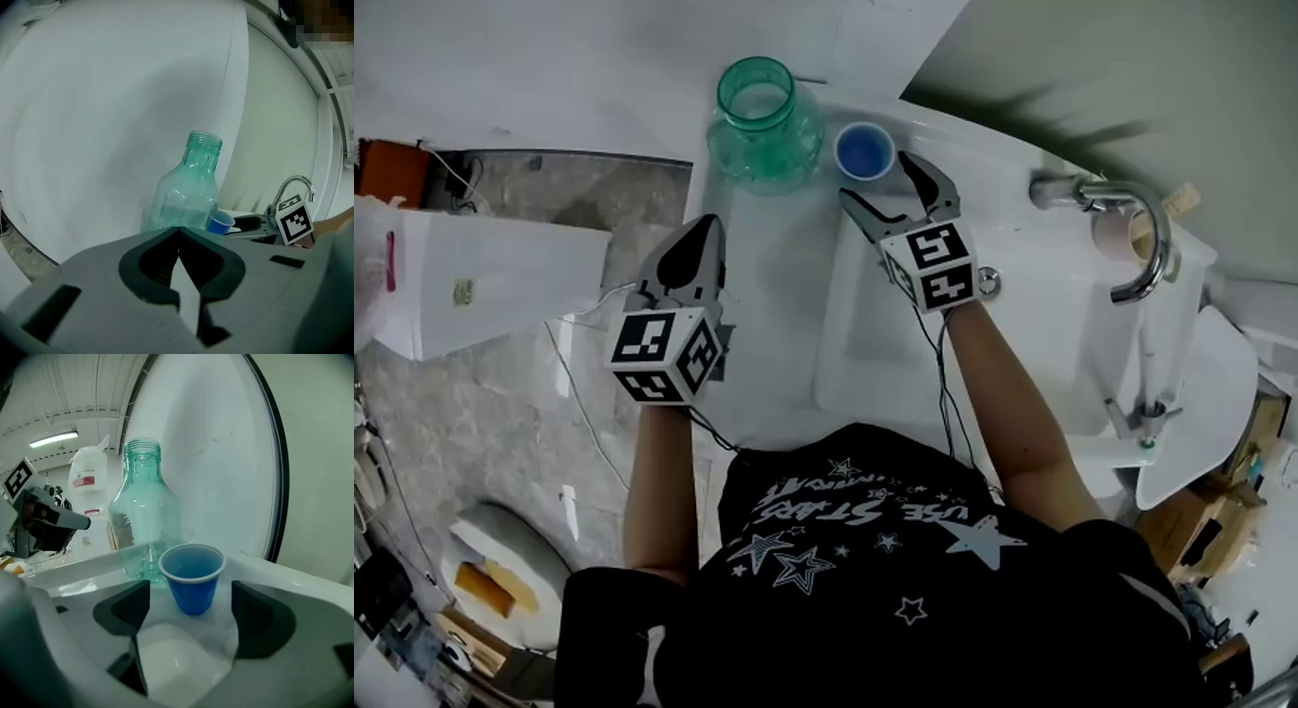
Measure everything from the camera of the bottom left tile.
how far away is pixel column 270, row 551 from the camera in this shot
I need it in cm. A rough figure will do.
~20 cm.
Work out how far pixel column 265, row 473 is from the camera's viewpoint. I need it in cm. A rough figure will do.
~11 cm.
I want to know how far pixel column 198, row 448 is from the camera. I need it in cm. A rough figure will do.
~19 cm.
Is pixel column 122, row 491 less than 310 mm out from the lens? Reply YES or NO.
YES.
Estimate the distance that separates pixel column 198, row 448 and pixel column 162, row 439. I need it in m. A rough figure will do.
~0.25 m.
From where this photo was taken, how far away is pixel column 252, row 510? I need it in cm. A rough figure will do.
~12 cm.
